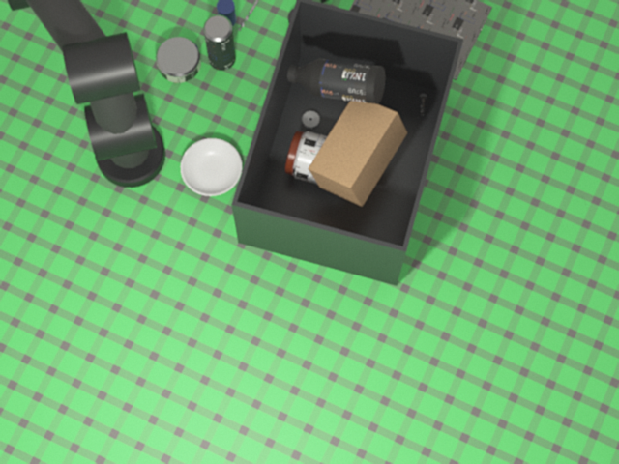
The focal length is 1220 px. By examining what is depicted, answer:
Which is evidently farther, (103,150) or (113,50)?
(103,150)

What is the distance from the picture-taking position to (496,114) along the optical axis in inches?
91.26

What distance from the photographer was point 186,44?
232.0 cm

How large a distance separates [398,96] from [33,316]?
793 mm

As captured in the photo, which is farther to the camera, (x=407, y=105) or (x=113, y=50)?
(x=407, y=105)

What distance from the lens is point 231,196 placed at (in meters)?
2.267

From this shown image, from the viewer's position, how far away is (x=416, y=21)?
2362 mm

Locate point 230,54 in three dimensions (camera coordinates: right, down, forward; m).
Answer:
(-0.148, -0.332, 2.291)

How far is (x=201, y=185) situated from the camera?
7.440 feet

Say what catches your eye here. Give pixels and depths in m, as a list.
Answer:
- cylinder (226, 10): 2.317 m
- can (220, 43): 2.225 m

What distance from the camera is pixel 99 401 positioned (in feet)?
7.062

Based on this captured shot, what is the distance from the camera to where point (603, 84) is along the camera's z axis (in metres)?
2.337

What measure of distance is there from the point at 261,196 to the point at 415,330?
0.375 m

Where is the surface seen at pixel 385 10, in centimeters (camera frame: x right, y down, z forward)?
(14.7, -43.0, 236.9)

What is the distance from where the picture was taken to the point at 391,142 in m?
2.135

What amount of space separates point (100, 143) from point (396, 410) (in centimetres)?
69.5

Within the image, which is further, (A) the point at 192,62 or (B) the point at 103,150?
(A) the point at 192,62

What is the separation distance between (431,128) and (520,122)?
0.556 ft
